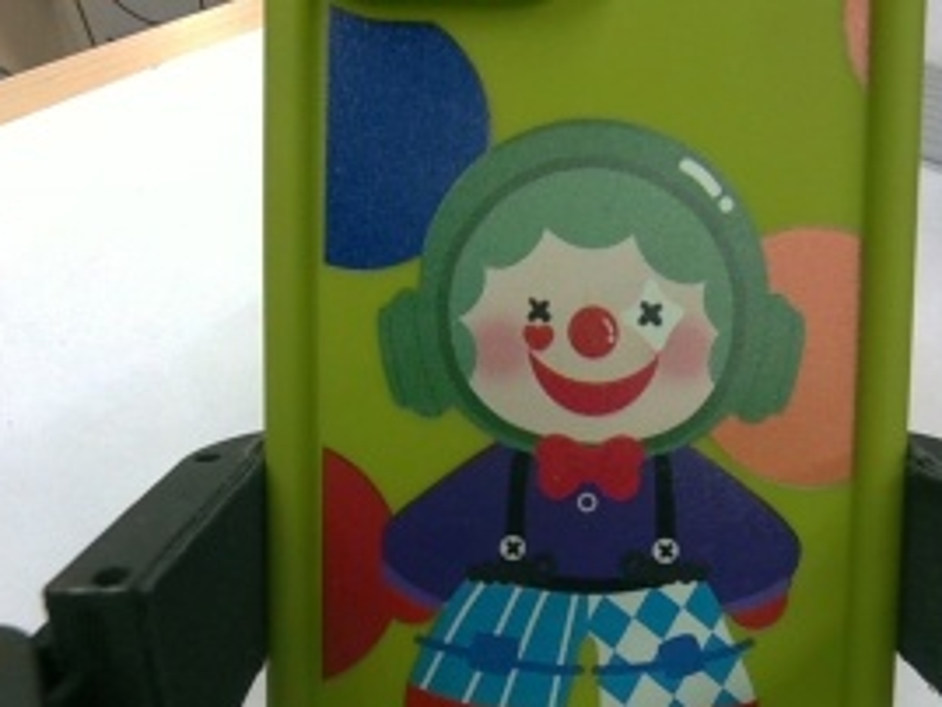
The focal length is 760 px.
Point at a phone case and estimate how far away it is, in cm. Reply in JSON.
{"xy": [590, 183], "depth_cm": 7.9}
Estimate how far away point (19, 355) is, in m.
0.23
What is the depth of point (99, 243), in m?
0.27
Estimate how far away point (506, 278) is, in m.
0.08
